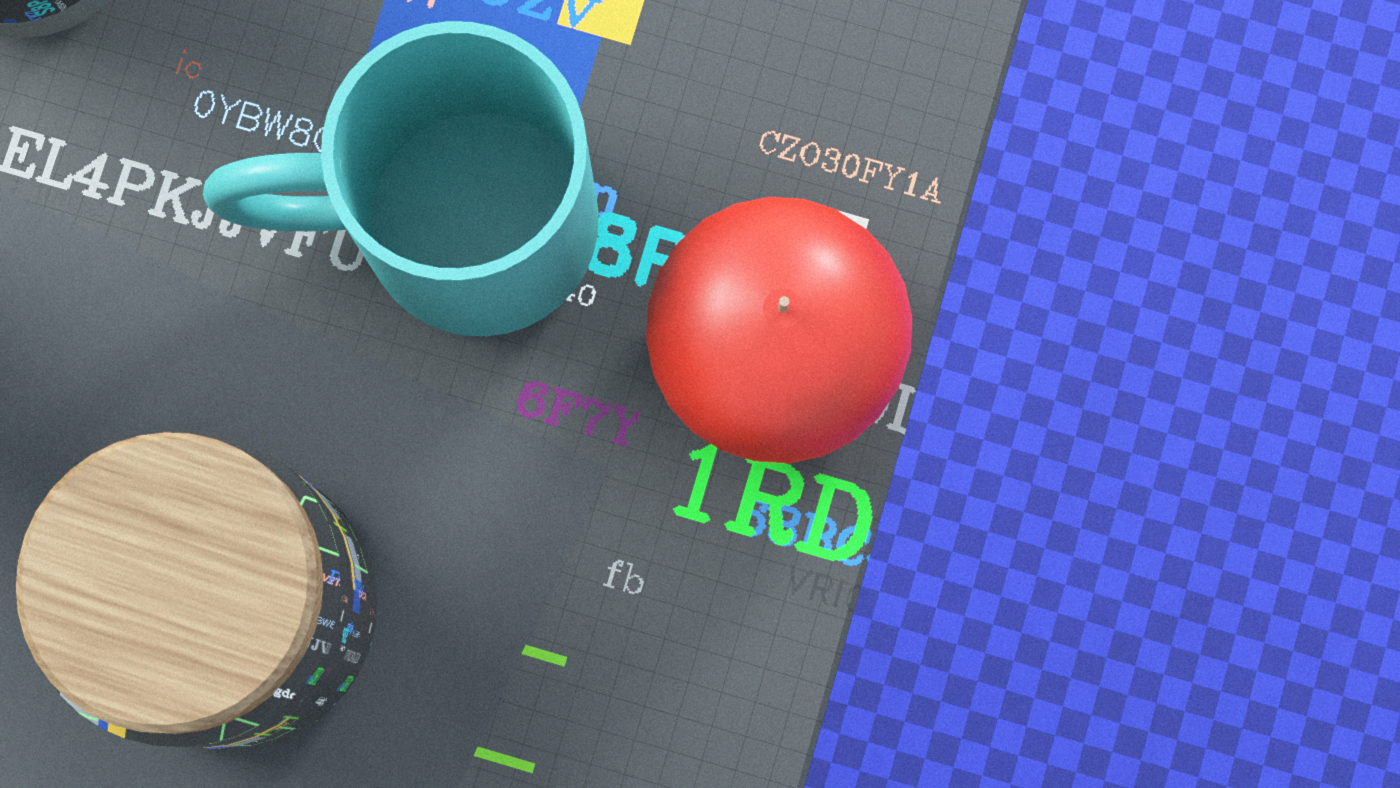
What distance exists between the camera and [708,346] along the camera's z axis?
2.206ft

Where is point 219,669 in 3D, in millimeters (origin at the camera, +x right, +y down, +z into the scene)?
(-116, 66, 619)

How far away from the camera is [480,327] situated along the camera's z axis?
28.35 inches

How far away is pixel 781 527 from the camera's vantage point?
72.7cm

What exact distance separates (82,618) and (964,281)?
110.7 cm

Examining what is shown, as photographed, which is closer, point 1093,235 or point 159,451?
point 159,451

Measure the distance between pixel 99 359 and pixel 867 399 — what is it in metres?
0.222

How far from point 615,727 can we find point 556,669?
0.076ft

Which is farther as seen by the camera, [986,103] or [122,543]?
[986,103]

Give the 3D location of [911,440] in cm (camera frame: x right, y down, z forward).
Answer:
(13.6, 3.0, 165.8)

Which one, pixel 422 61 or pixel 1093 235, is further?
pixel 1093 235

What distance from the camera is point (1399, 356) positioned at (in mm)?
1666

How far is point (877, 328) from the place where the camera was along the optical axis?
67.6 centimetres

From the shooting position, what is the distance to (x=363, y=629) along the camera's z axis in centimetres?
69.5

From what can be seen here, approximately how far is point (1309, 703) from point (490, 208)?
1.034m

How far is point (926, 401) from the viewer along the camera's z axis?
1.661m

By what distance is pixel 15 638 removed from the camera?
72.2cm
